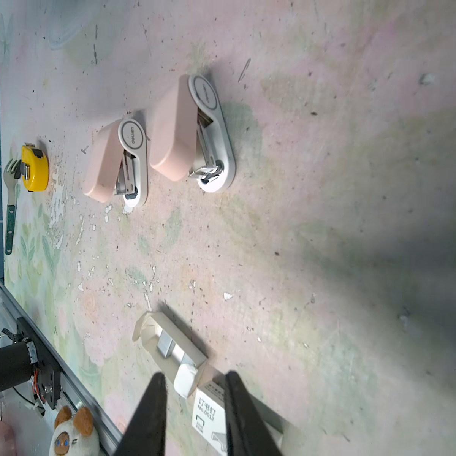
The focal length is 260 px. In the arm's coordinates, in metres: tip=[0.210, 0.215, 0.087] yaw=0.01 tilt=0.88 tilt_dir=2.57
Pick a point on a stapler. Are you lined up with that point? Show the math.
Stapler: pixel (191, 143)
Going straight down, the gripper lands at: (280, 329)
Offset right in the picture ≈ -0.031 m
Offset up in the picture ≈ 0.096 m
Picture right, in the arm's axes = (cos(yaw), sin(yaw)) = (cos(0.01), sin(0.01)) = (1.000, 0.010)
Picture up, in the arm's axes = (-sin(yaw), cos(yaw)) = (-0.010, 1.000)
Move = offset right × picture right + offset up × picture up = -0.031 × (1.000, 0.010) + 0.096 × (-0.010, 1.000) = (-0.032, 0.096) m
Target = tip + move = (0.210, 0.215) + (-0.032, 0.096) = (0.178, 0.311) m
Distance to move = √((-0.032)² + 0.096²) = 0.101 m
Lined up (within 0.02 m)? 0.101 ≥ 0.02, so no
